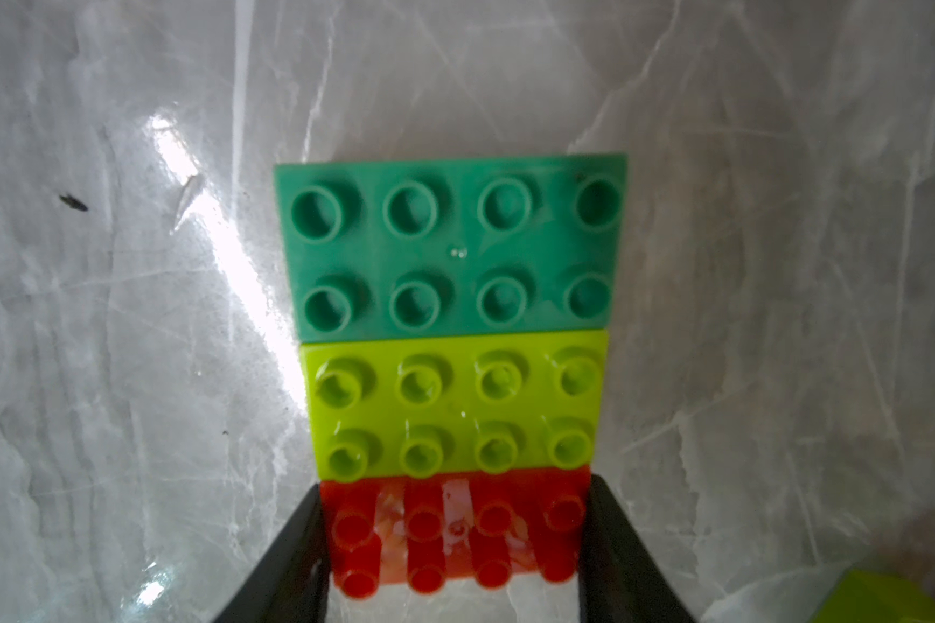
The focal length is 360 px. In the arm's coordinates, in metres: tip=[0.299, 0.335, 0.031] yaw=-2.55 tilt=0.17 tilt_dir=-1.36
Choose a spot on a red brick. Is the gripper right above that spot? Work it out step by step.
Red brick: pixel (453, 530)
Where the gripper would land: (430, 505)
Gap right in the image ≈ 0.005 m
Gap up in the image ≈ 0.006 m (as if seen from straight overhead; perspective puts the point's pixel below the landing spot)
Image right, in the arm's axes = (cos(yaw), sin(yaw)) = (cos(-2.55), sin(-2.55)) = (-0.830, -0.558)
Image up, in the arm's axes = (-sin(yaw), cos(yaw)) = (0.558, -0.830)
Move = gap right · image right + gap up · image up = 0.005 · (-0.830, -0.558) + 0.006 · (0.558, -0.830) = (-0.001, -0.008) m
Target = tip + move = (0.299, 0.335) + (-0.001, -0.008) = (0.298, 0.327) m
Distance to move = √((-0.001)² + (-0.008)²) = 0.008 m
Lined up (within 0.02 m)? 0.008 < 0.02, so yes
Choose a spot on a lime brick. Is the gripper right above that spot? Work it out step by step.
Lime brick: pixel (453, 405)
Where the gripper would land: (430, 505)
Gap right in the image ≈ 0.004 m
Gap up in the image ≈ 0.036 m
Image right, in the arm's axes = (cos(yaw), sin(yaw)) = (cos(-2.55), sin(-2.55)) = (-0.830, -0.558)
Image up, in the arm's axes = (-sin(yaw), cos(yaw)) = (0.558, -0.830)
Move = gap right · image right + gap up · image up = 0.004 · (-0.830, -0.558) + 0.036 · (0.558, -0.830) = (0.017, -0.032) m
Target = tip + move = (0.299, 0.335) + (0.017, -0.032) = (0.316, 0.303) m
Distance to move = √(0.017² + (-0.032)²) = 0.036 m
Lined up (within 0.02 m)? 0.036 ≥ 0.02, so no
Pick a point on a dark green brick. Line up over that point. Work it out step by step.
Dark green brick: pixel (450, 246)
Where the gripper would land: (430, 505)
Gap right in the image ≈ 0.002 m
Gap up in the image ≈ 0.066 m
Image right, in the arm's axes = (cos(yaw), sin(yaw)) = (cos(-2.55), sin(-2.55)) = (-0.830, -0.558)
Image up, in the arm's axes = (-sin(yaw), cos(yaw)) = (0.558, -0.830)
Move = gap right · image right + gap up · image up = 0.002 · (-0.830, -0.558) + 0.066 · (0.558, -0.830) = (0.035, -0.056) m
Target = tip + move = (0.299, 0.335) + (0.035, -0.056) = (0.334, 0.279) m
Distance to move = √(0.035² + (-0.056)²) = 0.066 m
Lined up already (within 0.02 m)? 0.066 ≥ 0.02, so no
